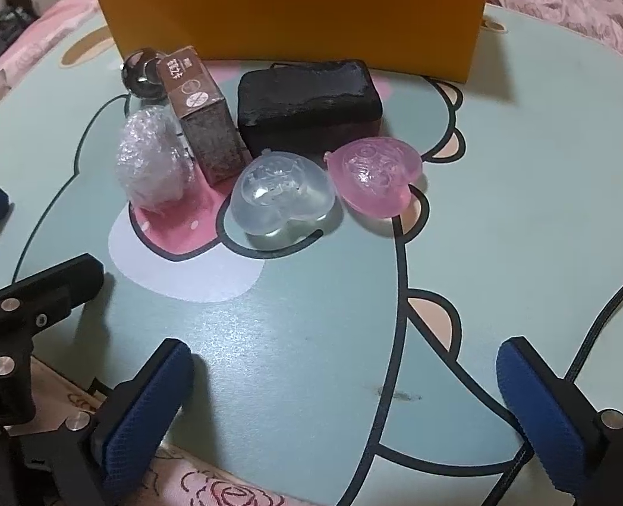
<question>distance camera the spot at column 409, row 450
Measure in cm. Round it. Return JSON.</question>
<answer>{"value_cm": 10}</answer>
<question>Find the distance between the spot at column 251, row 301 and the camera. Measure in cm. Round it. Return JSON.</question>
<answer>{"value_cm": 13}</answer>
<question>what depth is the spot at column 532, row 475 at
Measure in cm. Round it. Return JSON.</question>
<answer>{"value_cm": 9}</answer>
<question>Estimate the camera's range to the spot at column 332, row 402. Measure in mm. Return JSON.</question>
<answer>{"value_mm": 108}</answer>
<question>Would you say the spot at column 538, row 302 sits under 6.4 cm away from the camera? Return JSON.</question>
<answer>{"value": false}</answer>
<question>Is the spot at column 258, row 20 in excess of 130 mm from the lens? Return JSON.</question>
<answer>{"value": true}</answer>
